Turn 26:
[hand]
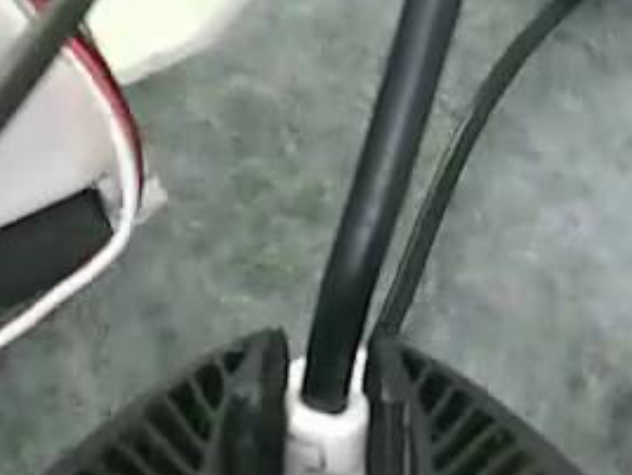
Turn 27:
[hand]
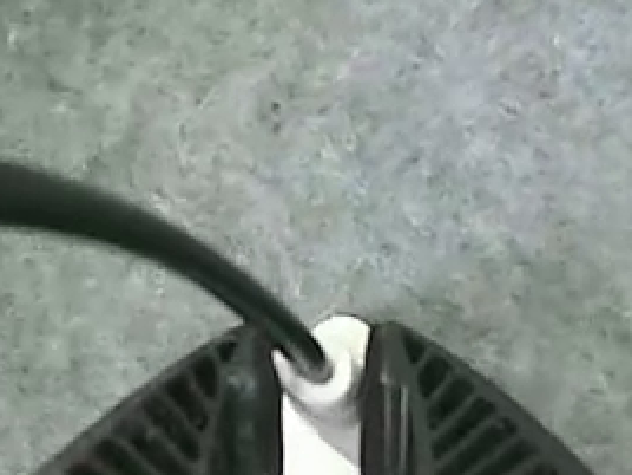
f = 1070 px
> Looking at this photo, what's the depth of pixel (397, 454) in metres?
approx. 0.119 m
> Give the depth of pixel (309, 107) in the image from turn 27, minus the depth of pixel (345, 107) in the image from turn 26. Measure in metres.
-0.089 m
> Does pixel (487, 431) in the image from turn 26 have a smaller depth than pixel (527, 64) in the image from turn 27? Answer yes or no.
yes
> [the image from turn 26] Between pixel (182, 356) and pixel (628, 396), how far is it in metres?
approx. 0.105 m
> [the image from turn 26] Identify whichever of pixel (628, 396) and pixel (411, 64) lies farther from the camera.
pixel (628, 396)
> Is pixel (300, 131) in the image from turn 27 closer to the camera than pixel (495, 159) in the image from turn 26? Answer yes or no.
yes
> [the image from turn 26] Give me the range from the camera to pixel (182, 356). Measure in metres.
approx. 0.251 m
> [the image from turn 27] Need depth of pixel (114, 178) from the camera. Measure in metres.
approx. 0.186 m
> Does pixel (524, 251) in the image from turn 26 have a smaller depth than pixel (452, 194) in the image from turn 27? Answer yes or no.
no
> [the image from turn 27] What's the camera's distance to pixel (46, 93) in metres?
approx. 0.188 m
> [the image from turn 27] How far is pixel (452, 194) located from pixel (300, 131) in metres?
approx. 0.029 m
